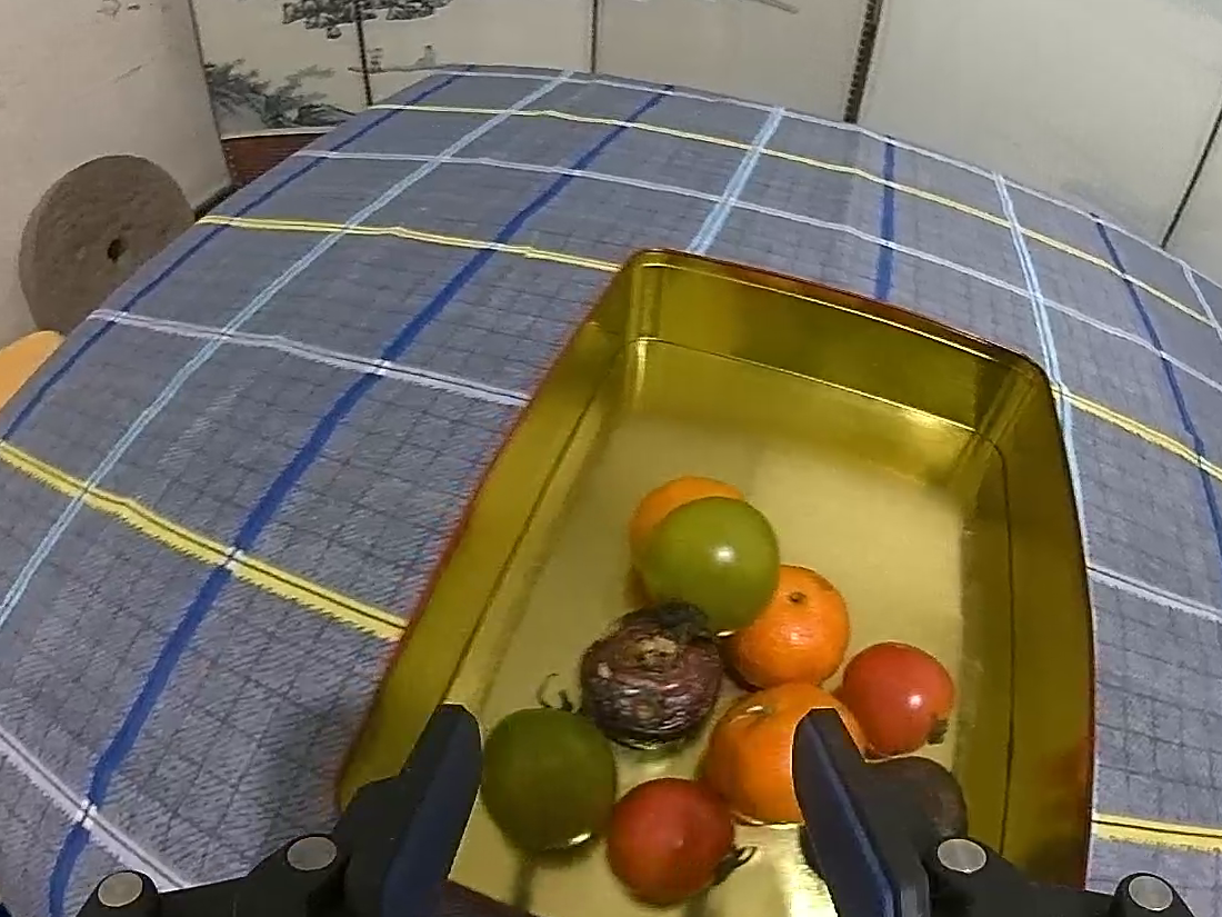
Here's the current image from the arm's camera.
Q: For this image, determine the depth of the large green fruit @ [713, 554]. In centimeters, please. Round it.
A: That's 17 cm.
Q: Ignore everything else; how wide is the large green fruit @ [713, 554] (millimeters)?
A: That'd be about 34 mm.
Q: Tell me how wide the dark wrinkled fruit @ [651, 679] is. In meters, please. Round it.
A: Probably around 0.04 m.
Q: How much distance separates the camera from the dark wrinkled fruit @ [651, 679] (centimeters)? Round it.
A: Maybe 18 cm.
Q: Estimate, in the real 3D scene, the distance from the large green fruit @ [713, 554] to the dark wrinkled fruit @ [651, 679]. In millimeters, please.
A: My estimate is 38 mm.
